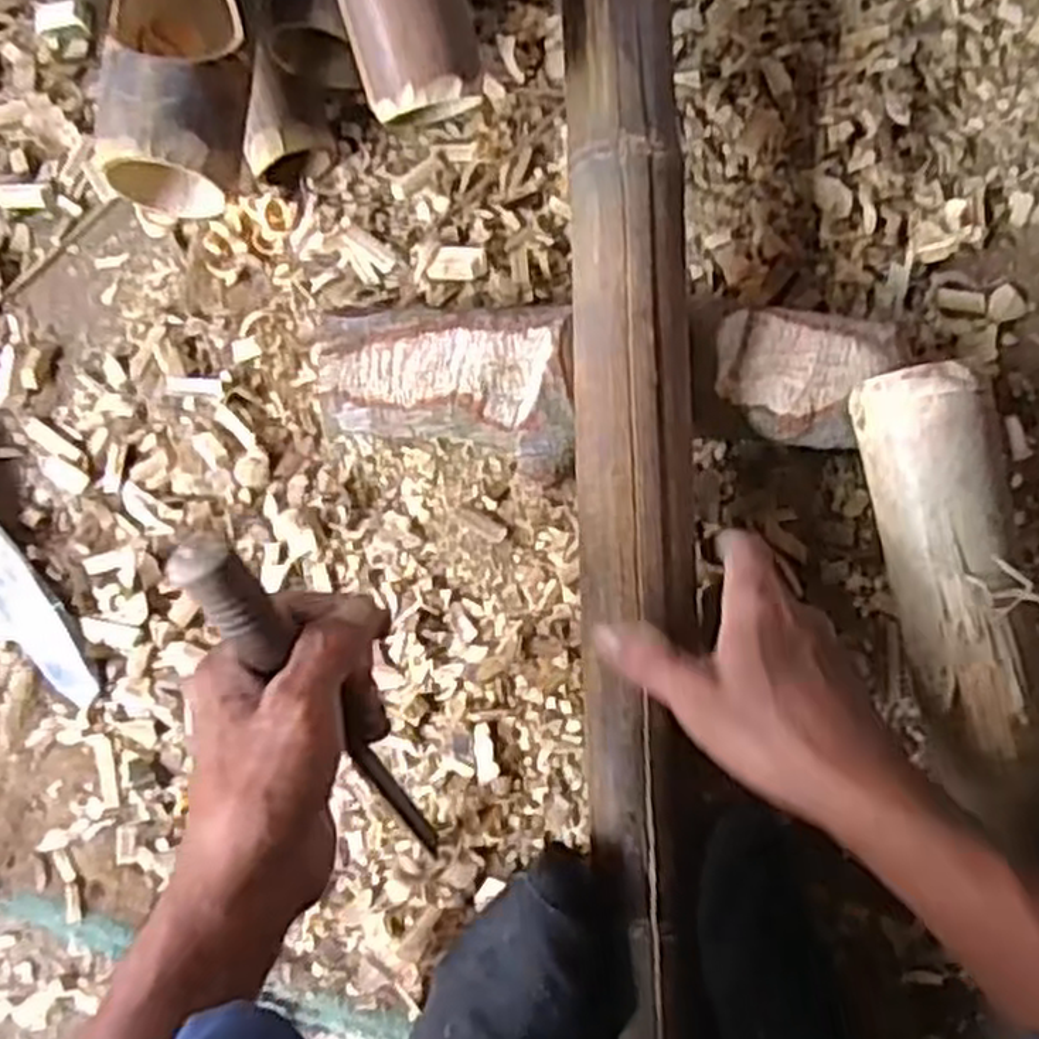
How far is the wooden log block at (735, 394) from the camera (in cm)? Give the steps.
Endpoints: (315, 375), (906, 363)
True span ≈ 33.2 cm
Apparent span = √((906 − 315)² + (375 − 363)²) = 591 px
Focal length ≈ 1030 px
Depth = focal length × true span / apparent span = 1030 × 33.2 / 591 = 57.9 cm
